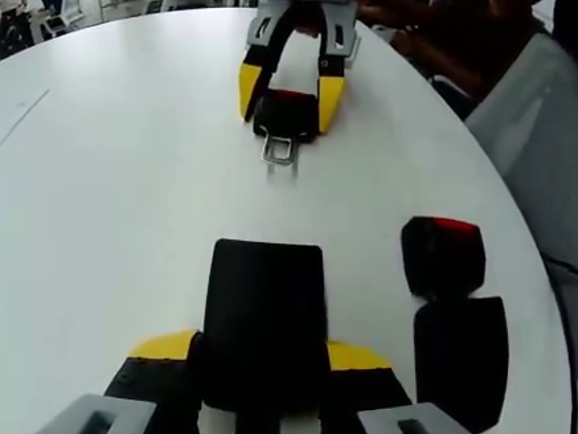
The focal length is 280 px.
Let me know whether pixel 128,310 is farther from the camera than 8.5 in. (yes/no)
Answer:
no
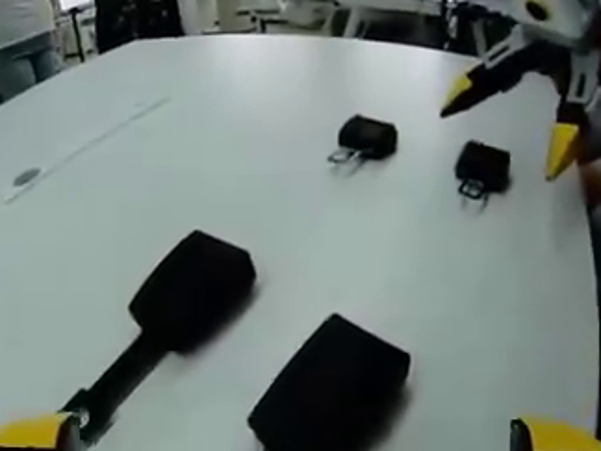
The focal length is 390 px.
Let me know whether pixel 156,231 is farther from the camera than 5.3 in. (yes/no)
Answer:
yes
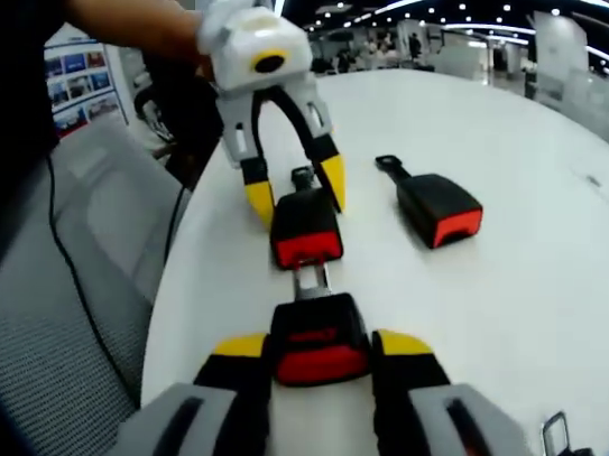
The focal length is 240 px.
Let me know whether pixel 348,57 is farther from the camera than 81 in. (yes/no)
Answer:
yes
